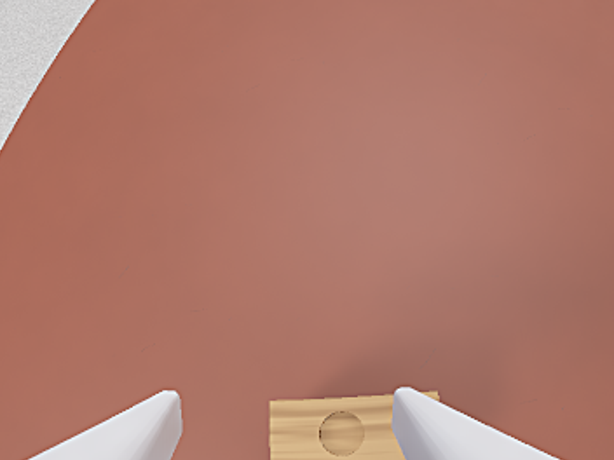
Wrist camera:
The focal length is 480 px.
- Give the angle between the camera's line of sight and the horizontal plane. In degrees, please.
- ~65 degrees.
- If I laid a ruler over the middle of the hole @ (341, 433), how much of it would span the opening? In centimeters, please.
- ~1.8 cm.
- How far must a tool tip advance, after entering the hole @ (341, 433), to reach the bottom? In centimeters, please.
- ~0.4 cm.
